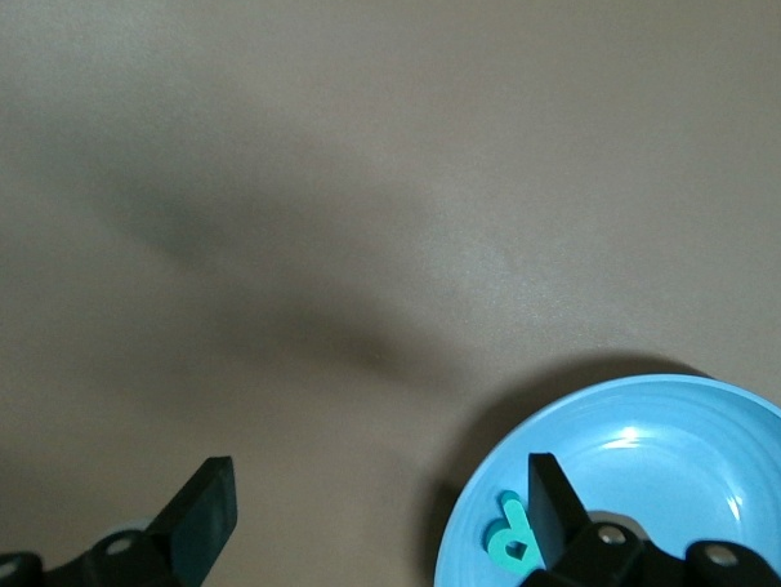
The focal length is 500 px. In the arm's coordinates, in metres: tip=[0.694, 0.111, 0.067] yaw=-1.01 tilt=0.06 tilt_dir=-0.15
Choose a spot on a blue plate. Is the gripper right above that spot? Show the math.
Blue plate: at (691, 457)
Where the gripper would land: (385, 397)
Offset right in the image ≈ 0.147 m
Offset up in the image ≈ -0.032 m
Image right, in the arm's axes = (cos(yaw), sin(yaw)) = (cos(-1.01), sin(-1.01)) = (0.532, -0.847)
Image up, in the arm's axes = (-sin(yaw), cos(yaw)) = (0.847, 0.532)
Move = offset right * image right + offset up * image up = 0.147 * (0.532, -0.847) + (-0.032) * (0.847, 0.532) = (0.051, -0.142) m
Target = tip + move = (0.694, 0.111) + (0.051, -0.142) = (0.745, -0.031) m
Distance to move = sqrt(0.051^2 + (-0.142)^2) = 0.151 m
Lined up (within 0.02 m)? 0.151 >= 0.02, so no
